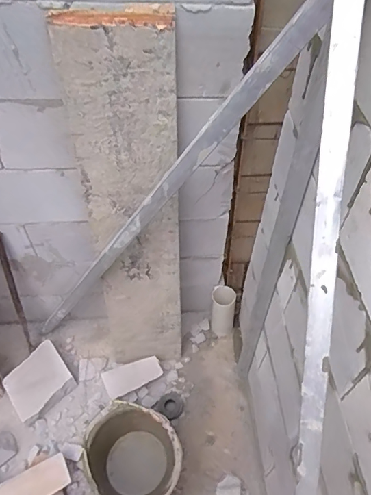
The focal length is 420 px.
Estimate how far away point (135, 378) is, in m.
1.47
